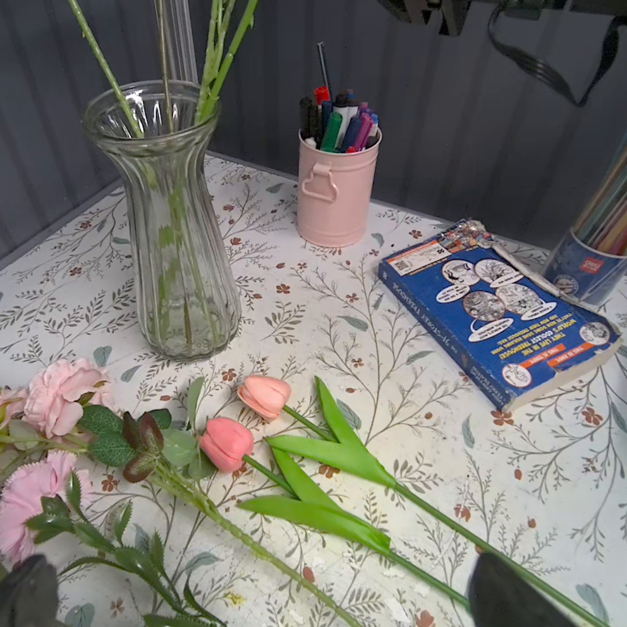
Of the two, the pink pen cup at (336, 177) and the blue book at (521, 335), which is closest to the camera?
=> the blue book
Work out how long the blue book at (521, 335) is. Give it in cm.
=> 19.7 cm
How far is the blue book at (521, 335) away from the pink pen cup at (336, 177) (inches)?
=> 9.4 in
